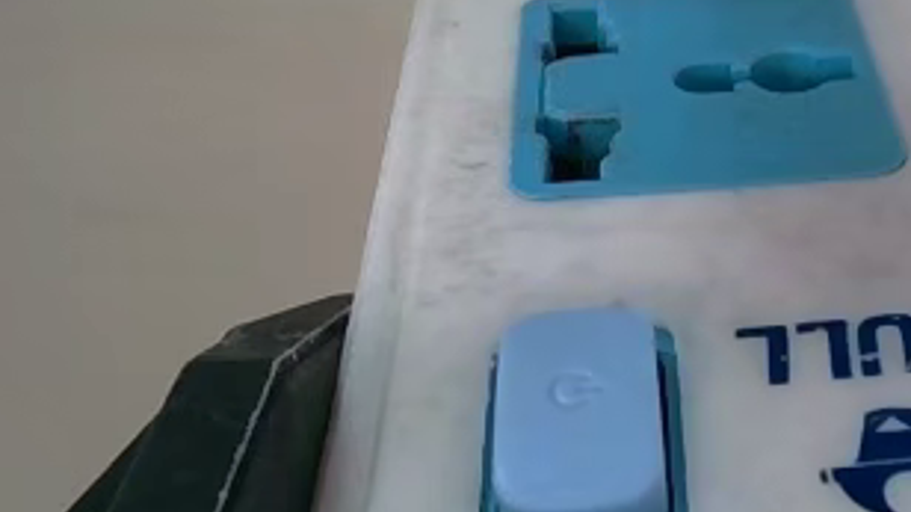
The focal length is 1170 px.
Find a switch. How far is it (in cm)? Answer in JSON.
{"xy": [575, 460], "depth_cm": 6.9}
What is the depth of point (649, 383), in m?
0.072
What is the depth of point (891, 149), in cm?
9.3
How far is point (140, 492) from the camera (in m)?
0.065
